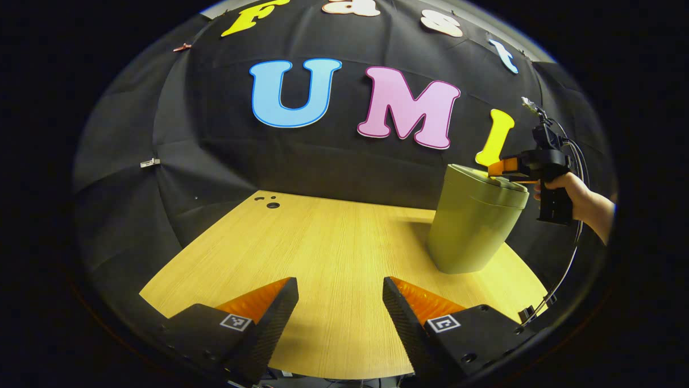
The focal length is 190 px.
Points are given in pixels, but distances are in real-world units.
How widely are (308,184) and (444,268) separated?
1.992 feet

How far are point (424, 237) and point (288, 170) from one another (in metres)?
0.595

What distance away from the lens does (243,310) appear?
0.083 m

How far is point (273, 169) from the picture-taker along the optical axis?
700 millimetres

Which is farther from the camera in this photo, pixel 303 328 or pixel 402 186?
pixel 402 186

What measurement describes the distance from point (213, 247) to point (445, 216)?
25.76 inches

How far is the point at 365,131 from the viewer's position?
1.971ft

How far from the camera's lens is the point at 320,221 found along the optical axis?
0.631 meters

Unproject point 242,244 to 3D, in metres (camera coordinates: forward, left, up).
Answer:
(0.442, 0.291, -0.163)

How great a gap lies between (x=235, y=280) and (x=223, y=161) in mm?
588

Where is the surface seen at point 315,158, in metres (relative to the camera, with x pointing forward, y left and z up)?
(0.669, 0.110, 0.153)

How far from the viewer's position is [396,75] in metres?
0.484

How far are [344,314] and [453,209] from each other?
369mm

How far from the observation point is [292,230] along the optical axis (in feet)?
1.828

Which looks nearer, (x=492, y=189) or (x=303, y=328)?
(x=303, y=328)

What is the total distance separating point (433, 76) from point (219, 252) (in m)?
0.939

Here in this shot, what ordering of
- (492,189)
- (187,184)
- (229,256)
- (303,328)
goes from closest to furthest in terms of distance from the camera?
1. (303,328)
2. (492,189)
3. (229,256)
4. (187,184)

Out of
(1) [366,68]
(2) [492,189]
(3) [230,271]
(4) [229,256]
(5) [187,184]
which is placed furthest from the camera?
(5) [187,184]

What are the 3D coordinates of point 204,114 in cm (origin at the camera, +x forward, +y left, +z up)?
(52.5, 58.4, 39.2)

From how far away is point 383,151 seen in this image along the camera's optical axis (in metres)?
0.635

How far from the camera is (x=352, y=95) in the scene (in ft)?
1.757

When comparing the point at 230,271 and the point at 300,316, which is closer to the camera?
the point at 300,316

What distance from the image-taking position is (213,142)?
1.969 ft
